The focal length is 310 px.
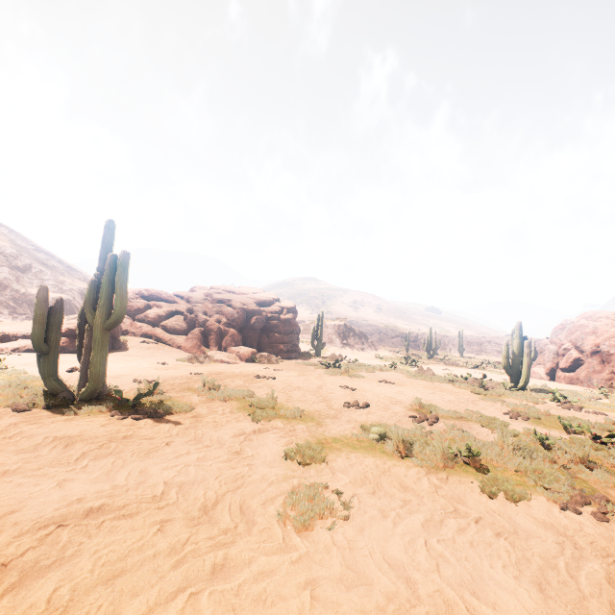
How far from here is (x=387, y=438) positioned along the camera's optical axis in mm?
5496

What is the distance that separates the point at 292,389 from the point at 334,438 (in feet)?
13.4

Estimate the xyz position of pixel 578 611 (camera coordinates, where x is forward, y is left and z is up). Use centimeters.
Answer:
(214, -188, -212)

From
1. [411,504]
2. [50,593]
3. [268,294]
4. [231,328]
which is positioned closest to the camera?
[50,593]

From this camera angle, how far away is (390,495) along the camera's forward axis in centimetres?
359

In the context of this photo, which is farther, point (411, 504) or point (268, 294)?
point (268, 294)

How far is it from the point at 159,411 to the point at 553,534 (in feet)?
19.2

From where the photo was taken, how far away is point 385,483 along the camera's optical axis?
151 inches

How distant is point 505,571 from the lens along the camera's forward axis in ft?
8.16

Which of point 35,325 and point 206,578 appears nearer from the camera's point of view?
point 206,578

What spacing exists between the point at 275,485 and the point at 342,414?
3681mm

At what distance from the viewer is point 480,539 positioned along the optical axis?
112 inches

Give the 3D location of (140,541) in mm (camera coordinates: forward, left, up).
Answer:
(2465, 1336, -1876)

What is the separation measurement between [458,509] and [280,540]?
2068mm

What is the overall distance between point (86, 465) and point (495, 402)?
35.3 ft

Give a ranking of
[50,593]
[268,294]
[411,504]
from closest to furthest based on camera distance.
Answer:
1. [50,593]
2. [411,504]
3. [268,294]

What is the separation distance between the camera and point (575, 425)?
285 inches

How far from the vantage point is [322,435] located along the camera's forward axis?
544cm

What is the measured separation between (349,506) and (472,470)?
2.46 meters

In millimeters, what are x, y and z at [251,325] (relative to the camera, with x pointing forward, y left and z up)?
(17969, 3285, -1039)

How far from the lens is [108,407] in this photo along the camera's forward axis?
5.88m

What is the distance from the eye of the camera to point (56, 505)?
2.83 m
